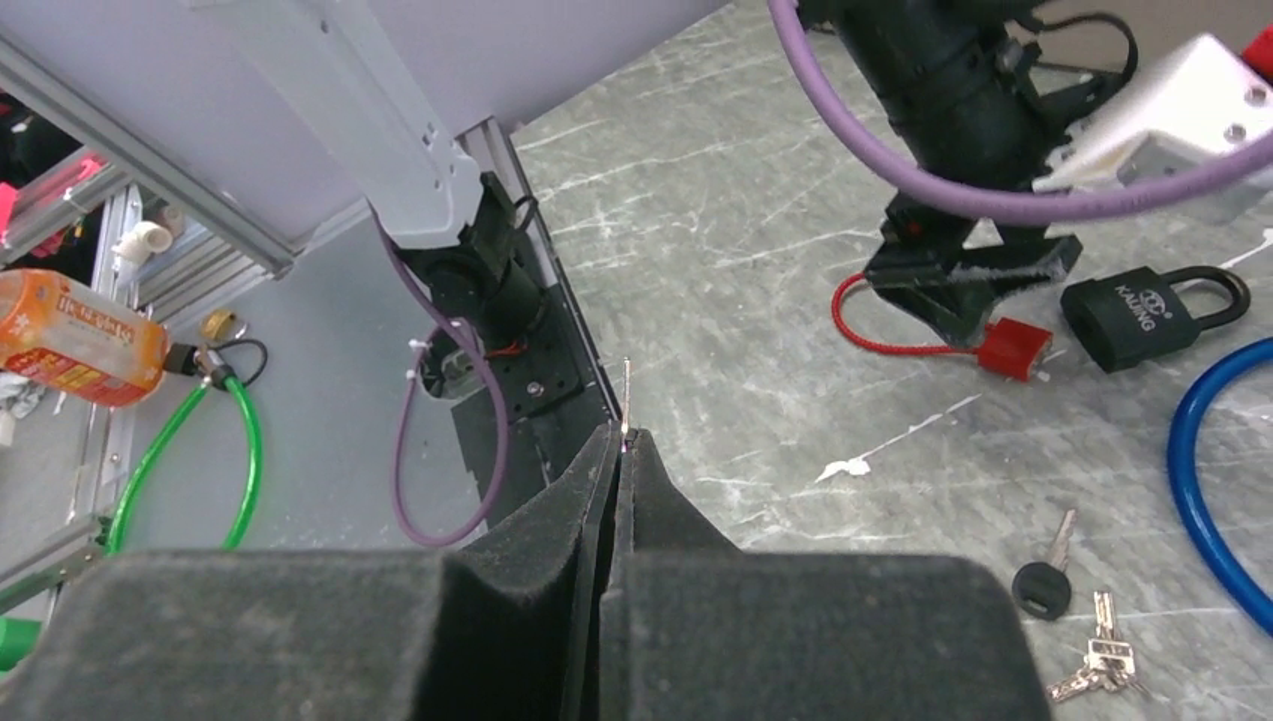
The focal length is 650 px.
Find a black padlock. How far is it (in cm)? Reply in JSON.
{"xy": [1129, 319], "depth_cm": 37.4}
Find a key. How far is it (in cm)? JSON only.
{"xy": [1041, 585], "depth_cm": 34.7}
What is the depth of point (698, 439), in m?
0.465
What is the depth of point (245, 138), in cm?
65.6
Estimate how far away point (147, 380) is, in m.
0.707
